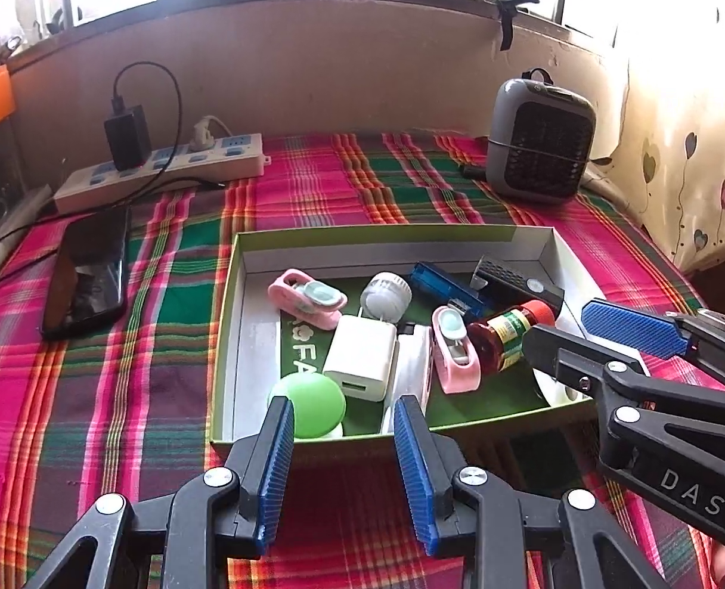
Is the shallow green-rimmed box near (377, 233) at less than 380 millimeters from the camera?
Yes.

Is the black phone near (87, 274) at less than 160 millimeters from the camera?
No.

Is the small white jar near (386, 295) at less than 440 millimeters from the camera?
Yes.

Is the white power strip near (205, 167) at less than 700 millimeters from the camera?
Yes.

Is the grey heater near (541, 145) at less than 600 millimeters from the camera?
Yes.

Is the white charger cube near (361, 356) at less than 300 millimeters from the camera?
Yes.

